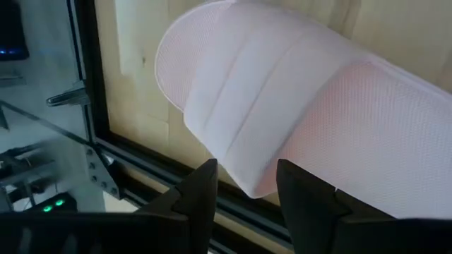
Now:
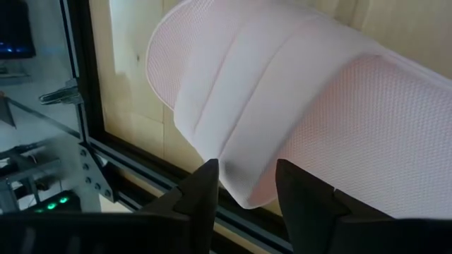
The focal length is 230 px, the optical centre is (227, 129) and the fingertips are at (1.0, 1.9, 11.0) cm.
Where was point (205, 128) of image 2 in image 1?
[215, 126]
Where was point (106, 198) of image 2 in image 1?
[112, 196]
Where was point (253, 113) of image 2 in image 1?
[259, 111]
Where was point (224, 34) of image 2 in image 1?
[231, 41]
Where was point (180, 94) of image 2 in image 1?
[190, 95]
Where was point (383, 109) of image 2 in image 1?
[377, 110]
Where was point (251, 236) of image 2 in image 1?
[251, 223]
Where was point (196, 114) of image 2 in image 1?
[206, 114]
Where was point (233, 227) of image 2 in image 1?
[235, 217]
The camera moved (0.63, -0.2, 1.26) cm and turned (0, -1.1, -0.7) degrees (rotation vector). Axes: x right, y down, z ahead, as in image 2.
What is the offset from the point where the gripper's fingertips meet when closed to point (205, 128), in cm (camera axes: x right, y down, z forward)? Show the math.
In image 1: (215, 126)
Lens distortion: small
With the camera's turn undone = (215, 126) rotated by (0, 1.1, 0.7) degrees = (219, 126)
Disparity in x = 219 - 205 = 14 px
Pixels from centre = 219 - 227 = -8 px
Depth = (focal length * move right - pixels from centre * move ahead) / disparity = (230 * 0.63 - (-8) * 1.26) / 14 = (144.9 - (-10.08)) / 14 = 154.98 / 14 = 11.1 cm
Right of the camera = (x - centre x) * depth / focal length = (205 - 227) * 11.1 / 230 = -1.1 cm
Down from the camera = (y - centre y) * depth / focal length = (128 - 129) * 11.1 / 230 = 0.0 cm
Offset = (right, down, depth) - fingertips = (-1.1, 0.0, 11.1) - (1.0, 1.9, 11.0) = (-2.1, -1.9, 0.1) cm
Would the fingertips close on that exact spot? maybe
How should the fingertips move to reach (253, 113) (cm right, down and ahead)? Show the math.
In image 1: (259, 111)
Lens distortion: small, but the parallax is too slight for a reliable depth
Depth: about 9.9 cm
Right of the camera = (x - centre x) * depth / focal length = (253 - 227) * 9.9 / 230 = 1.1 cm
Down from the camera = (y - centre y) * depth / focal length = (113 - 129) * 9.9 / 230 = -0.7 cm
Offset = (right, down, depth) - fingertips = (1.1, -0.7, 9.9) - (1.0, 1.9, 11.0) = (0.1, -2.6, -1.1) cm
Would the fingertips close on that exact spot? no
